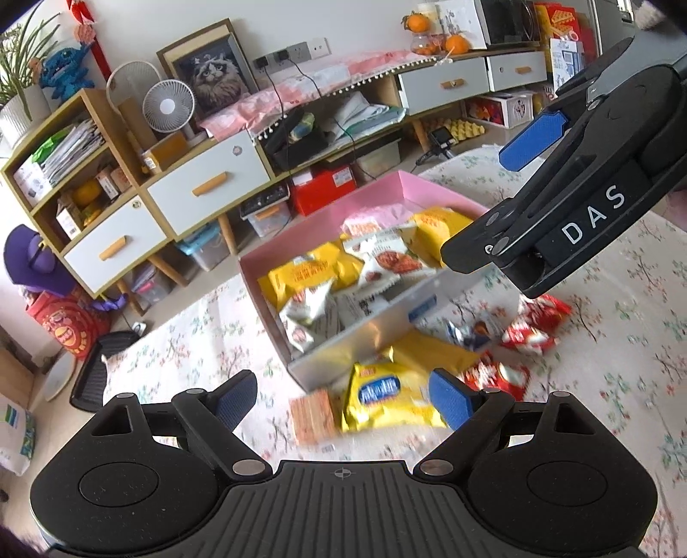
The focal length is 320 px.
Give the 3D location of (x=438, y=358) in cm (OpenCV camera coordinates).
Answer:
(6.7, 4.4, 22.0)

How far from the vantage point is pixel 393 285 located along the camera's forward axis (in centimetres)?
30.1

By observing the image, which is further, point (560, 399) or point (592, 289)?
point (592, 289)

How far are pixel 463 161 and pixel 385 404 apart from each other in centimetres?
43.6

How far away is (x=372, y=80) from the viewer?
92.0 centimetres

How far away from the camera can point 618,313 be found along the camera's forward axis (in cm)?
21.8

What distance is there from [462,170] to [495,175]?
57 mm

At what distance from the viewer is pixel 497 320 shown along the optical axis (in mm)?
264

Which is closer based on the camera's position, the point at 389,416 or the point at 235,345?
the point at 389,416

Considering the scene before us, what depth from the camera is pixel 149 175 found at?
0.837 m

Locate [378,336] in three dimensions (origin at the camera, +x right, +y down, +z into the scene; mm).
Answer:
(29, 33, 268)

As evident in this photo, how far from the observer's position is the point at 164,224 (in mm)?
901

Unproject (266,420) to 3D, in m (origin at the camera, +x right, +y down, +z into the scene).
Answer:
(-0.071, 0.113, 0.271)

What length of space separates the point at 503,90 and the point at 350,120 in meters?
0.841

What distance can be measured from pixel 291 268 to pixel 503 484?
0.309m

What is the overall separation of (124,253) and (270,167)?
0.568 meters

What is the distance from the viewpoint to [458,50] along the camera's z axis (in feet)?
3.246

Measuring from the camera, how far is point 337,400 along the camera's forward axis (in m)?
0.259

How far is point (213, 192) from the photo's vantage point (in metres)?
0.924

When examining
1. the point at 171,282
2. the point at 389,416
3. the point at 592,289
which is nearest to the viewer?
the point at 389,416

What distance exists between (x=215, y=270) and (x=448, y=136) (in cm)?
97.0

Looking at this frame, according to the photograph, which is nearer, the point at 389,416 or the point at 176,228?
the point at 389,416

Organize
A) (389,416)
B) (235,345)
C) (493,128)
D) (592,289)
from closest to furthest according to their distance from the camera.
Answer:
(389,416)
(592,289)
(235,345)
(493,128)
